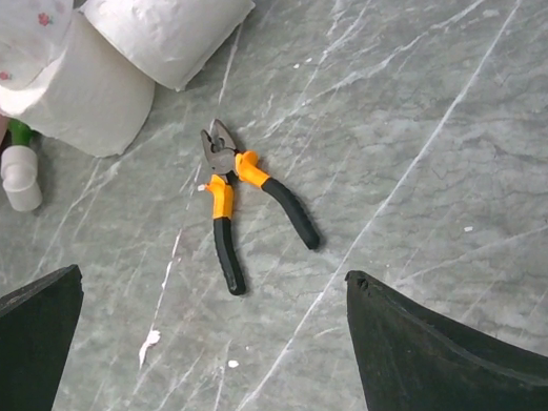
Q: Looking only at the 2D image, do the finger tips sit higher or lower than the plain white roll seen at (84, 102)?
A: Lower.
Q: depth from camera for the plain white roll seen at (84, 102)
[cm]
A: About 39.4 cm.
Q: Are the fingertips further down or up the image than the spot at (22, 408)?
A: Up.
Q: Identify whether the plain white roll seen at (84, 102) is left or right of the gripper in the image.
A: Left.
